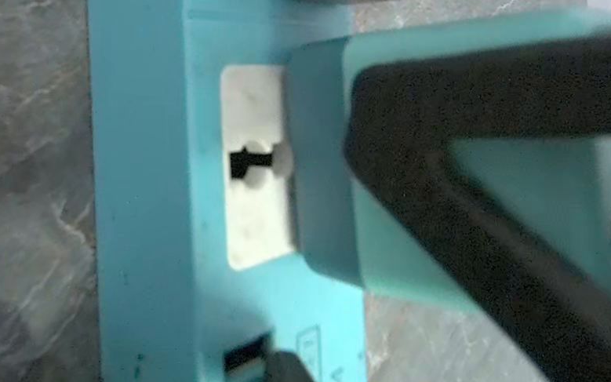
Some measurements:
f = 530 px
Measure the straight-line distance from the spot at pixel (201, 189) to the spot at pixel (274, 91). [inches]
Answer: Roughly 0.9 in.
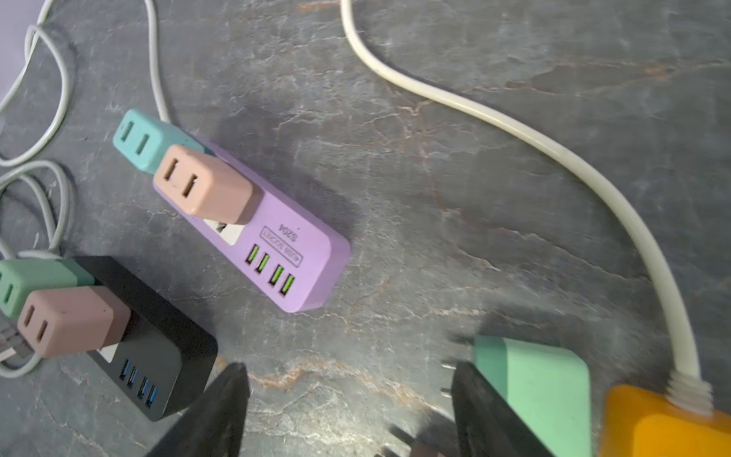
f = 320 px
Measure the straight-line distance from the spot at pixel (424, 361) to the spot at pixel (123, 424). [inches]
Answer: Roughly 10.0 in.
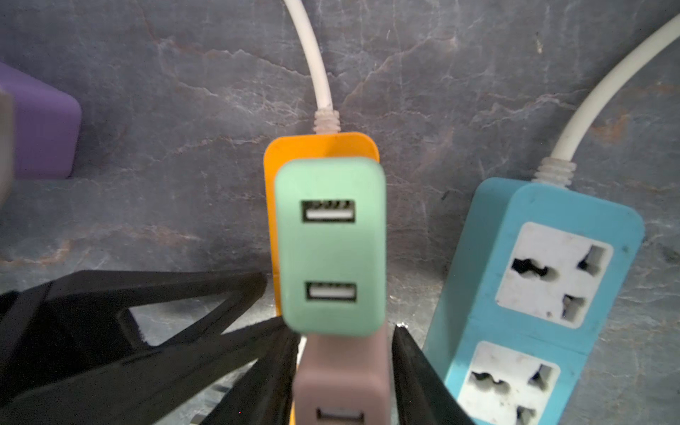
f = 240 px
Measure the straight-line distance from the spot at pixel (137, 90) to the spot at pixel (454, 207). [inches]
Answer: Roughly 7.4 in.
